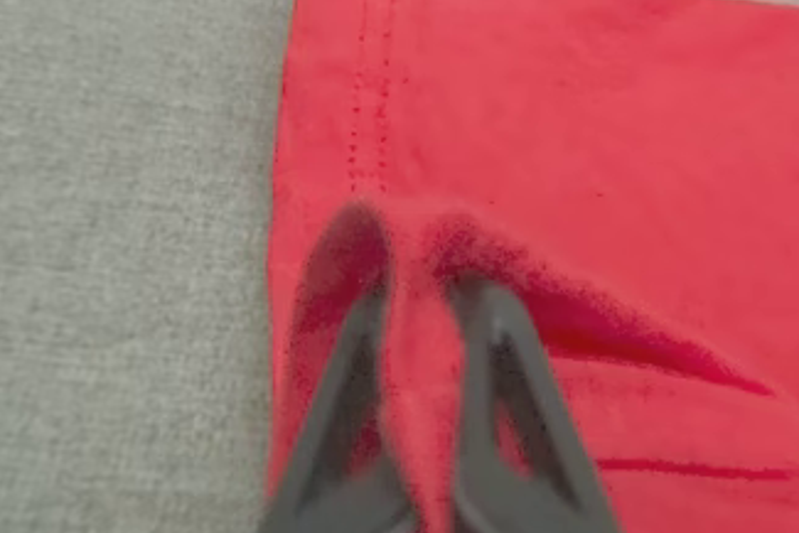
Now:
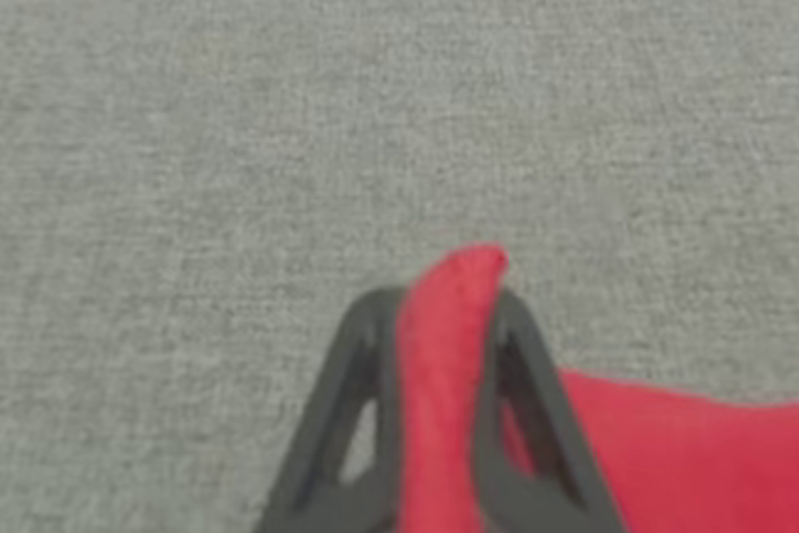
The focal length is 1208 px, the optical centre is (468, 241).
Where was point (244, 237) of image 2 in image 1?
[57, 67]
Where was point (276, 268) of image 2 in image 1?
[77, 86]
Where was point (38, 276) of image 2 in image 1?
out of view
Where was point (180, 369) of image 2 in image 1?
out of view
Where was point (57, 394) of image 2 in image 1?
out of view
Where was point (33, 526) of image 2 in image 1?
out of view
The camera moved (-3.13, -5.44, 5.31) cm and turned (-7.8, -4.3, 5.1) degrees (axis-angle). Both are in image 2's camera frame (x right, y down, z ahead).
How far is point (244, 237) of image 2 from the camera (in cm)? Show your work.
In image 1: (57, 67)
Lens distortion: small
Corrected for the turn = (57, 67) rotated by (7.8, 4.3, -5.1) degrees = (125, -65)
Shift in y = -65 − 237 = -302 px
Pixels from centre = -65 − 241 = -306 px
Depth = (focal length × move down − pixels from centre × move ahead) ÷ shift = (1208 × (-5.44) − (-306) × 5.31) ÷ (-302) = (-6571.52 − (-1624.86)) ÷ (-302) = -4946.66 ÷ (-302) = 16.4 cm
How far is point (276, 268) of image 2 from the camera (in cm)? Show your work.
In image 1: (77, 86)
Lens distortion: small
Corrected for the turn = (77, 86) rotated by (7.8, 4.3, -5.1) degrees = (147, -48)
Shift in y = -48 − 268 = -316 px
Pixels from centre = -48 − 241 = -289 px
Depth = (focal length × move down − pixels from centre × move ahead) ÷ shift = (1208 × (-5.44) − (-289) × 5.31) ÷ (-316) = (-6571.52 − (-1534.59)) ÷ (-316) = -5036.93 ÷ (-316) = 15.9 cm
